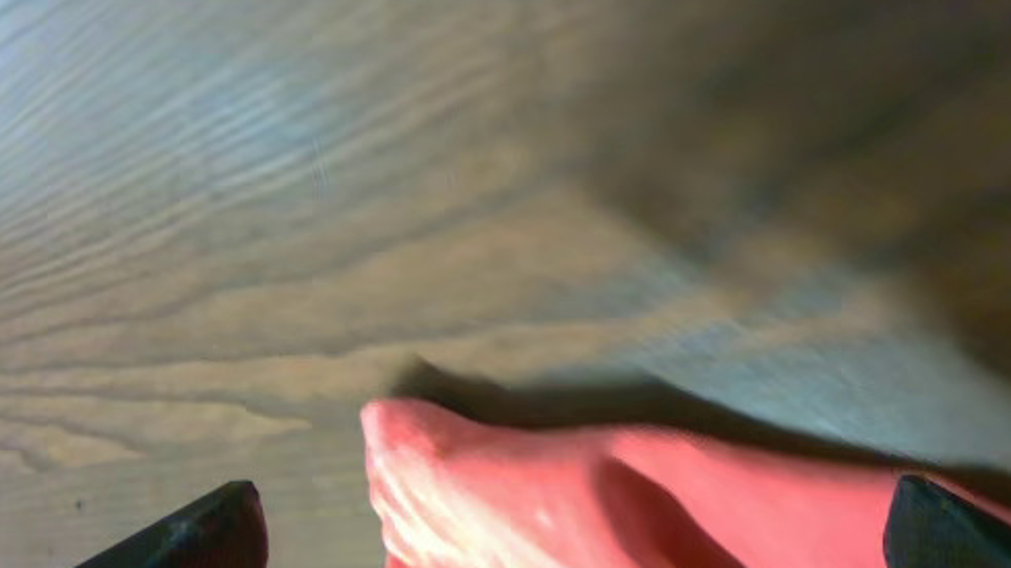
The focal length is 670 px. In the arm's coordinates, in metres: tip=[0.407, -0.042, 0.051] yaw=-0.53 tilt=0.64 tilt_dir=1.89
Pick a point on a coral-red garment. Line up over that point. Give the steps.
Coral-red garment: at (610, 544)
Spot straight below the gripper: (708, 441)
Error right in the image ≈ -0.020 m
Error up in the image ≈ -0.025 m
Image right, in the arm's axes = (cos(yaw), sin(yaw)) = (cos(-0.53), sin(-0.53)) = (0.863, -0.506)
Image up, in the arm's axes = (-sin(yaw), cos(yaw)) = (0.506, 0.863)
Move = error right × image right + error up × image up = -0.020 × (0.863, -0.506) + (-0.025) × (0.506, 0.863) = (-0.030, -0.011) m
New position = tip + move = (0.407, -0.042) + (-0.030, -0.011) = (0.377, -0.053) m
Length of the move = √((-0.030)² + (-0.011)²) = 0.032 m
Lined up before the move (within 0.02 m)? 0.032 ≥ 0.02, so no
